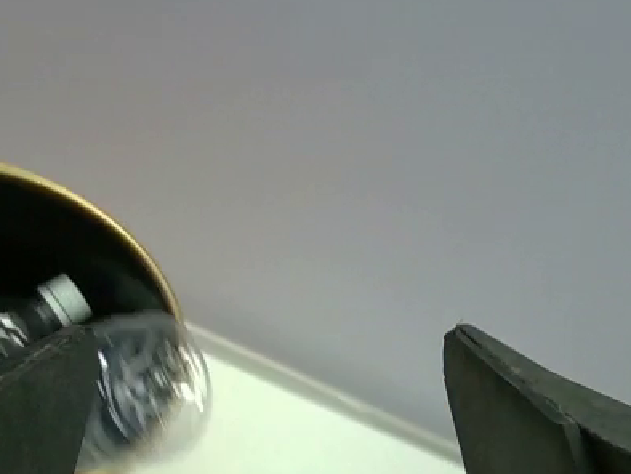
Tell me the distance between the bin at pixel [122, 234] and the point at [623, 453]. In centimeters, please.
36.7

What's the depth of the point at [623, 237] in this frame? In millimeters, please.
653

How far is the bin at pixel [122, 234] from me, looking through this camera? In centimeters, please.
40.1

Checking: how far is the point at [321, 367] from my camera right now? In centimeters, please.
78.6

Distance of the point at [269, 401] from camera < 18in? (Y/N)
N

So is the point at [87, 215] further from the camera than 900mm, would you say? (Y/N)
N

